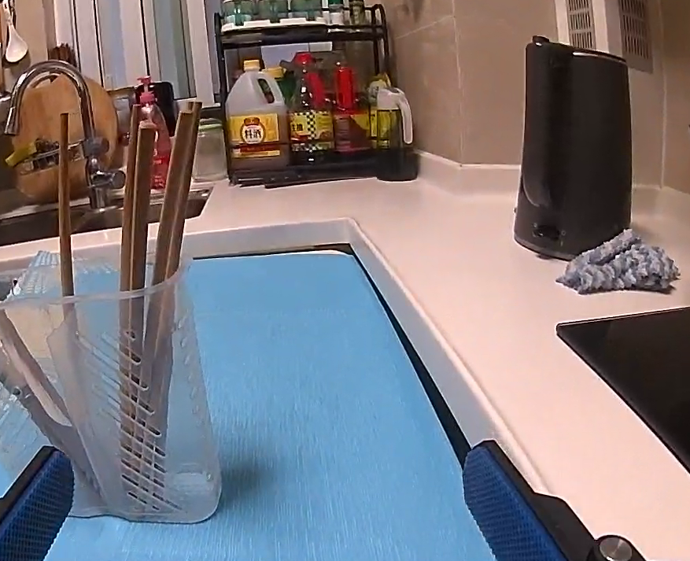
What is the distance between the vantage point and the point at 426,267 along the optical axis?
0.508m

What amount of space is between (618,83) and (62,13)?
1357mm

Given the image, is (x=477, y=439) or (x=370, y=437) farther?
(x=370, y=437)

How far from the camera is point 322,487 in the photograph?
287 mm

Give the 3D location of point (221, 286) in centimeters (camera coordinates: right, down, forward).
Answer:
(-15.5, 0.6, 59.4)

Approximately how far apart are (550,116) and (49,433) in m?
0.524

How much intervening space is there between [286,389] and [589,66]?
463mm

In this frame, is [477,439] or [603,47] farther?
[603,47]

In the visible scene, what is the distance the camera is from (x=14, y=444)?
22.9 centimetres

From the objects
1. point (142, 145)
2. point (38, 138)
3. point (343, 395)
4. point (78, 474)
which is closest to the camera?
point (142, 145)

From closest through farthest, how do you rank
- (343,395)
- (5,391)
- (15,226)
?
(5,391), (343,395), (15,226)

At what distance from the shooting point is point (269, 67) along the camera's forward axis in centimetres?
108.4

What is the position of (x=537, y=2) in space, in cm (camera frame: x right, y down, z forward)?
(37.7, -51.4, 74.2)

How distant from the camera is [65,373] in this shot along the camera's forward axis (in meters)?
0.214

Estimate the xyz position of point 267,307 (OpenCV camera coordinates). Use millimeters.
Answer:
(-86, 30, 537)

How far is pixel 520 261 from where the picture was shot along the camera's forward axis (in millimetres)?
526

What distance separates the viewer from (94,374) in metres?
0.216

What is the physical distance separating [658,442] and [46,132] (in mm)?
1210

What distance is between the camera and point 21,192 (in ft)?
3.593

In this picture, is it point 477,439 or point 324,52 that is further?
point 324,52

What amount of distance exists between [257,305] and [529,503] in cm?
47.6

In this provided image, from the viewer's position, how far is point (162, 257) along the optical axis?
0.206 metres

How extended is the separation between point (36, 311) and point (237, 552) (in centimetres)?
17.0
